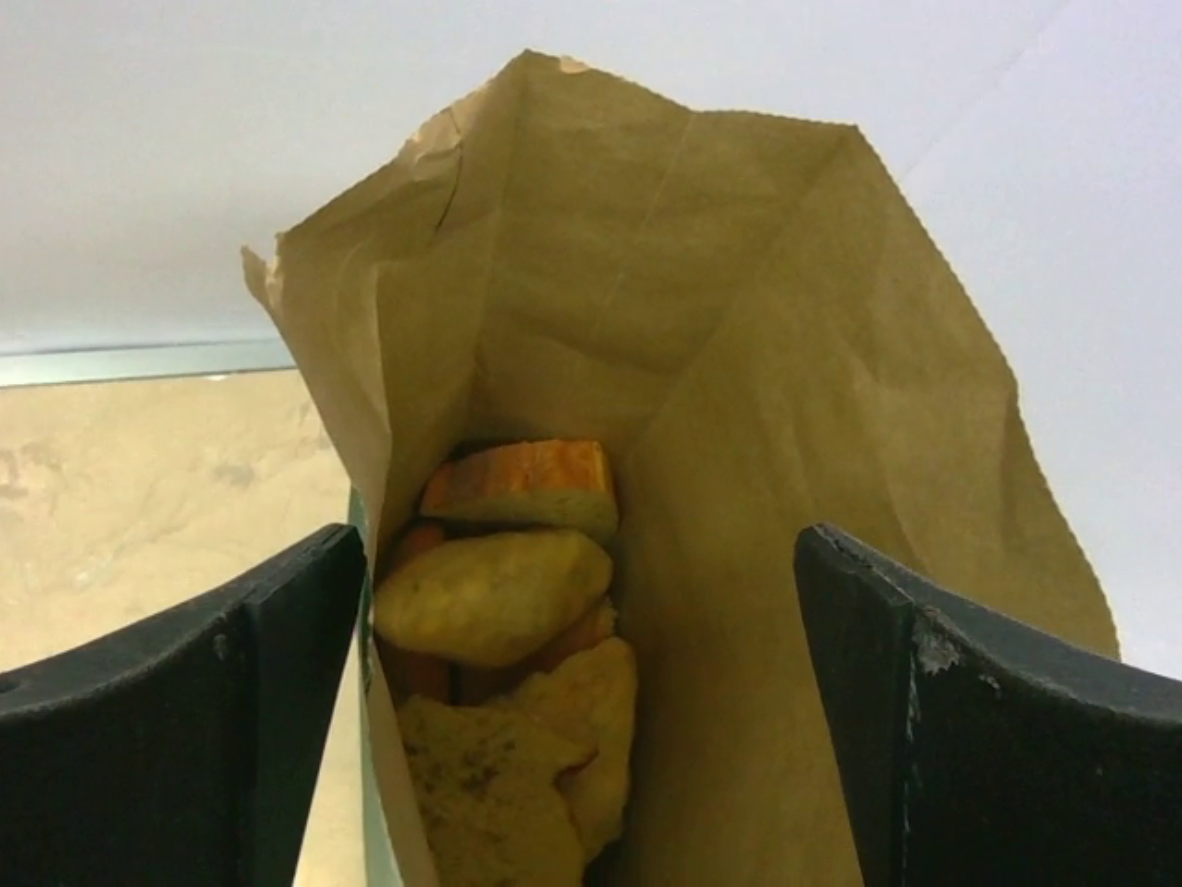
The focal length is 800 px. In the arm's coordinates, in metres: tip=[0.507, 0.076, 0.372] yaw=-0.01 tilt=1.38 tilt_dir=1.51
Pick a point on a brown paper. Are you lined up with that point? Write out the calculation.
Brown paper: at (699, 239)
Where the gripper would land if lowered straight down: (408, 757)
Error right in the picture: about 0.044 m
Error up in the picture: about 0.107 m
Picture right, in the arm's axes = (cos(yaw), sin(yaw)) = (cos(-0.01), sin(-0.01)) = (1.000, -0.010)
Picture up, in the arm's axes = (-sin(yaw), cos(yaw)) = (0.010, 1.000)
Move = error right * picture right + error up * picture up = 0.044 * (1.000, -0.010) + 0.107 * (0.010, 1.000) = (0.045, 0.107) m
Target = tip + move = (0.507, 0.076) + (0.045, 0.107) = (0.552, 0.183) m
Length of the move = sqrt(0.045^2 + 0.107^2) = 0.116 m
Lined up (within 0.02 m)? 0.116 >= 0.02, so no
